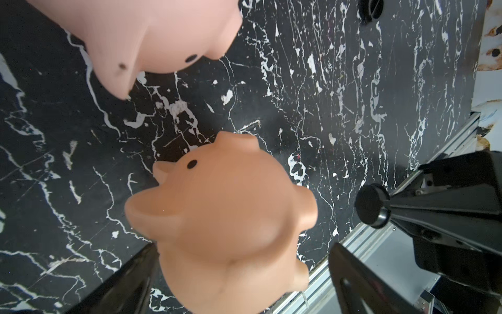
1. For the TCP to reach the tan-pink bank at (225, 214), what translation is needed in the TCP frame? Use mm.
left: 11 / up: 17 / forward: 10
